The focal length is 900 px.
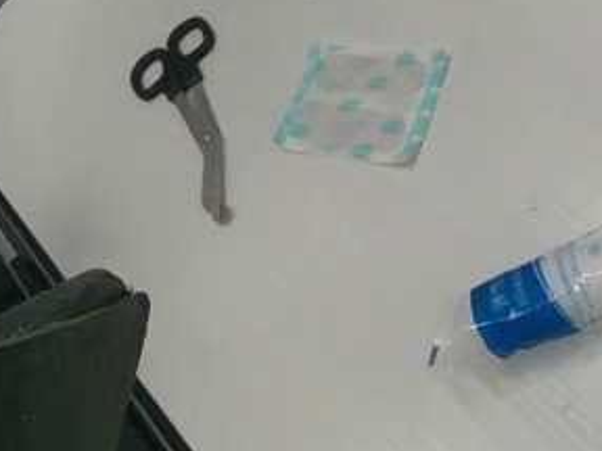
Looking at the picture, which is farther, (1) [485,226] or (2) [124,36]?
(2) [124,36]

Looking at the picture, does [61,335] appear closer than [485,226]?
Yes

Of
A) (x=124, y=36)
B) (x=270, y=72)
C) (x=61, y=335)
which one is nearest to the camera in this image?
(x=61, y=335)

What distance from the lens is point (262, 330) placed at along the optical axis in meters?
0.458

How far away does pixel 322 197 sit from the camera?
464 millimetres

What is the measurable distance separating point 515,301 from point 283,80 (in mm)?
213

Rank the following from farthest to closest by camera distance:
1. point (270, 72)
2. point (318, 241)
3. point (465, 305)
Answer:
point (270, 72), point (318, 241), point (465, 305)

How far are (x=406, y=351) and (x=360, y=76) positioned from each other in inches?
6.10

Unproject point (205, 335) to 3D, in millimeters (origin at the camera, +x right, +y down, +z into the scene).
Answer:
(-47, 56, 477)

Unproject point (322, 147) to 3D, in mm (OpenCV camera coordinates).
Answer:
(13, -41, 476)

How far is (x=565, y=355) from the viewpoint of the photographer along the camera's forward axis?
14.41 inches

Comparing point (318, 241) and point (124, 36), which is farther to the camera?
point (124, 36)

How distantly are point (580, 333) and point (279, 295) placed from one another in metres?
0.157

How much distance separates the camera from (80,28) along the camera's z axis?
631 millimetres

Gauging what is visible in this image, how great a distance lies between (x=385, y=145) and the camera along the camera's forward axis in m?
0.454

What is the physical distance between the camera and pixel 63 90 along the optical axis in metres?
0.615

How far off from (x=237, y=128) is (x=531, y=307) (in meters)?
0.226

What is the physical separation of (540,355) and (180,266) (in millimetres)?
213

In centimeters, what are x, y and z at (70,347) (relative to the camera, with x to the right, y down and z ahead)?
(-3.0, 1.6, 12.5)

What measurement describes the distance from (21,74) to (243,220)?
0.250 m

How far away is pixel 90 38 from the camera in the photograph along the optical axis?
62.1 cm

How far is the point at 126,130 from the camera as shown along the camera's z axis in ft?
1.863

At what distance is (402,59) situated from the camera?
0.467m
